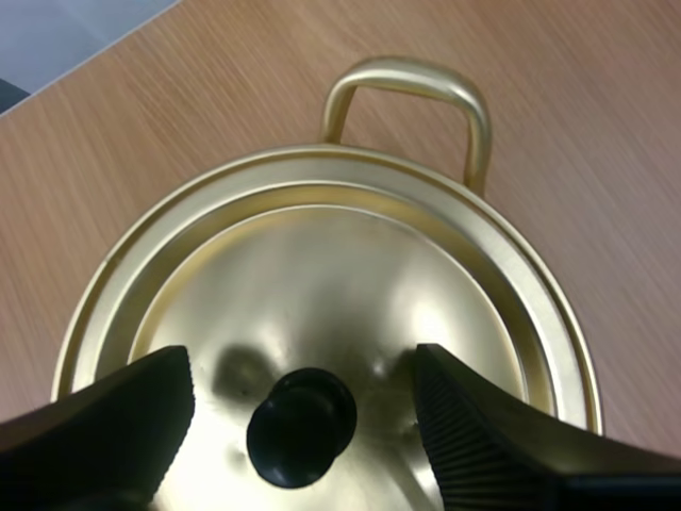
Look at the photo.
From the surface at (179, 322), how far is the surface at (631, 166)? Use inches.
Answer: roughly 8.2 inches
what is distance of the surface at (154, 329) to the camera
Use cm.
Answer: roughly 14.7 centimeters
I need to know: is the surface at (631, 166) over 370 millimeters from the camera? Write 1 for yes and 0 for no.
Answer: 0
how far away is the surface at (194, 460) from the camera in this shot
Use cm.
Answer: roughly 13.8 centimeters
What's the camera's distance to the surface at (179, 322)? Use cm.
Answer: roughly 14.6 centimeters
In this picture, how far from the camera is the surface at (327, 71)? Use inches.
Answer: roughly 8.5 inches
